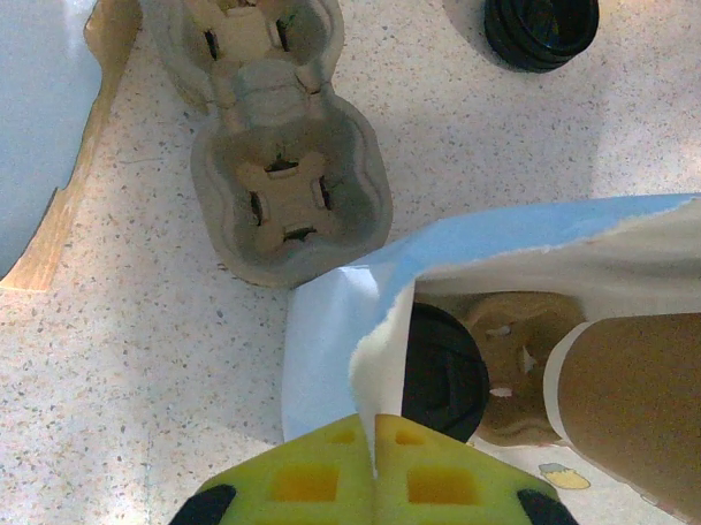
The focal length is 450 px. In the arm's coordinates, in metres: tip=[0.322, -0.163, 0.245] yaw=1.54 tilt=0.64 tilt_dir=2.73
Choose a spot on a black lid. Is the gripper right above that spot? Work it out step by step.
Black lid: at (446, 377)
Spot straight below the gripper: (287, 359)
Offset right in the picture ~ 0.074 m
Offset up in the picture ~ -0.002 m
Picture right, in the arm's axes = (cos(yaw), sin(yaw)) = (cos(1.54), sin(1.54)) = (0.031, 1.000)
Picture up, in the arm's axes = (-sin(yaw), cos(yaw)) = (-1.000, 0.031)
Move = offset right * picture right + offset up * picture up = 0.074 * (0.031, 1.000) + (-0.002) * (-1.000, 0.031) = (0.004, 0.074) m
New position = tip + move = (0.322, -0.163) + (0.004, 0.074) = (0.326, -0.089) m
Length of the move = sqrt(0.004**2 + 0.074**2) = 0.074 m
Lined up (within 0.02 m)? 0.074 >= 0.02, so no
